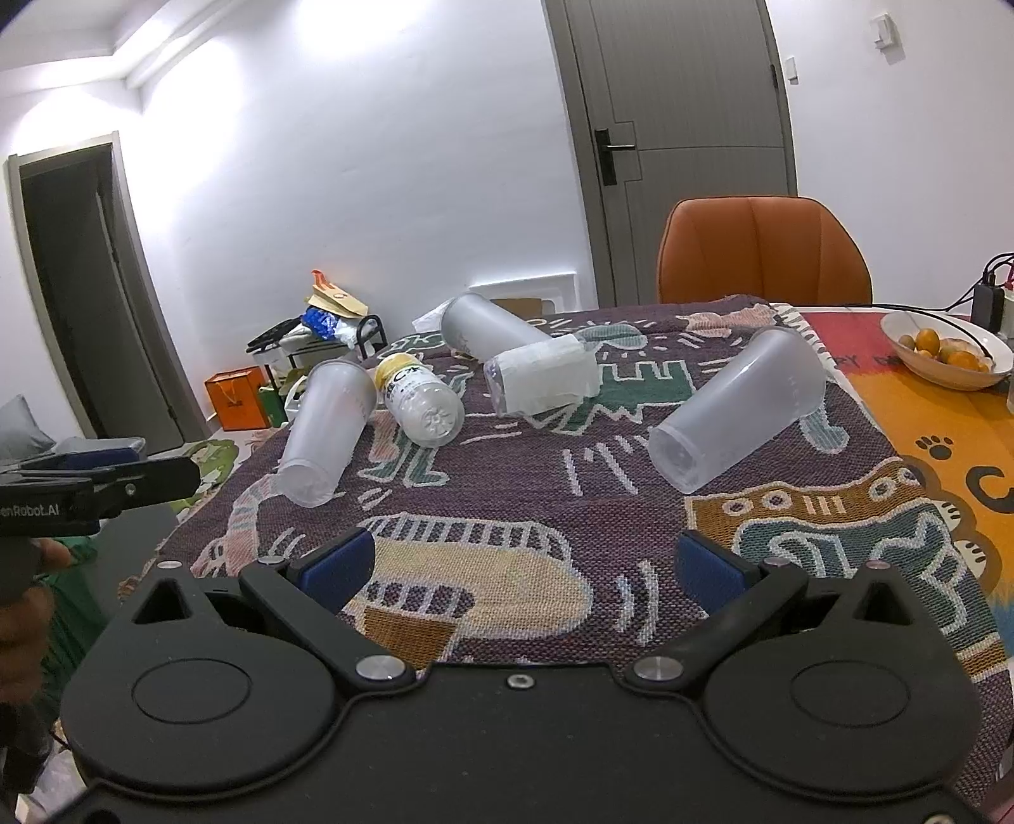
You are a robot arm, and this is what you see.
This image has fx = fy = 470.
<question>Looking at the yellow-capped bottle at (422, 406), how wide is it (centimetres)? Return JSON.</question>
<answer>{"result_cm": 6.0}</answer>
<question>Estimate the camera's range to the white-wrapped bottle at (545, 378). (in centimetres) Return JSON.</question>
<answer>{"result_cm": 44.7}</answer>
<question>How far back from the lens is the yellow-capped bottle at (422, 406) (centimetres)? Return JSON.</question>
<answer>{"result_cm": 44.0}</answer>
